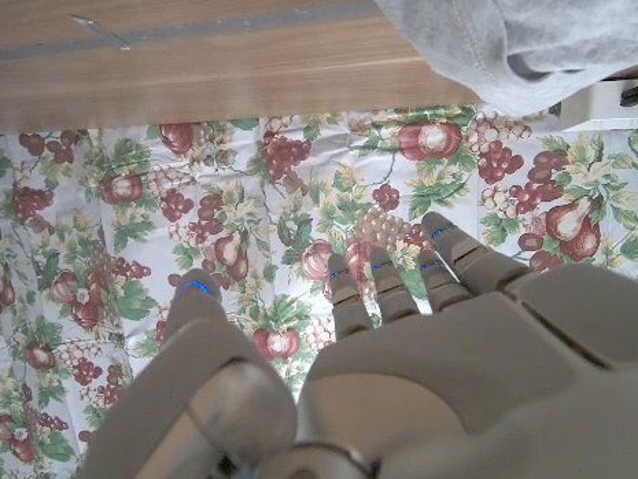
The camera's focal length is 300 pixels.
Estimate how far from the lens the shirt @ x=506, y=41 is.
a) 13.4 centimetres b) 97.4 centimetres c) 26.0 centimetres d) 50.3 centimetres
a) 13.4 centimetres
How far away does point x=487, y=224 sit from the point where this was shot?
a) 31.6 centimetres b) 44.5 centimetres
b) 44.5 centimetres
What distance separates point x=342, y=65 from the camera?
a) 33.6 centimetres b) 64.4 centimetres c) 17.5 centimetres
a) 33.6 centimetres
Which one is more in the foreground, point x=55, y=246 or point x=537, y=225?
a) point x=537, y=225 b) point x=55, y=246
a) point x=537, y=225
